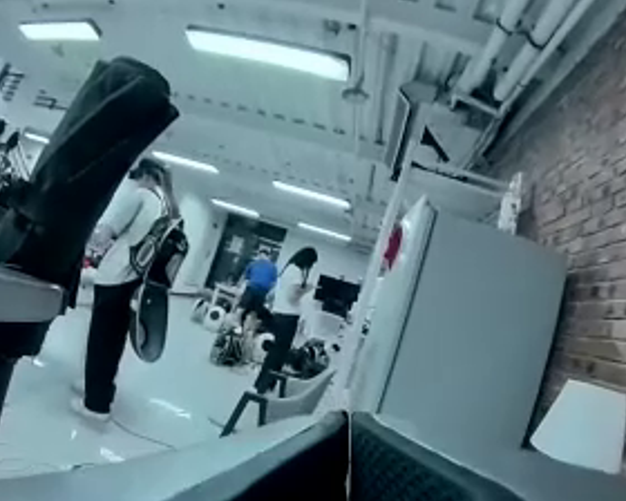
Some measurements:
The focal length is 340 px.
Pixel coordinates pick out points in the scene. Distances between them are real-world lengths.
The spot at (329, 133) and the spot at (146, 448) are 3.16 m apart.
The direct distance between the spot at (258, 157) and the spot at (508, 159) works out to 3.10 m.
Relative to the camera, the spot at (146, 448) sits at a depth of 1.65 m.
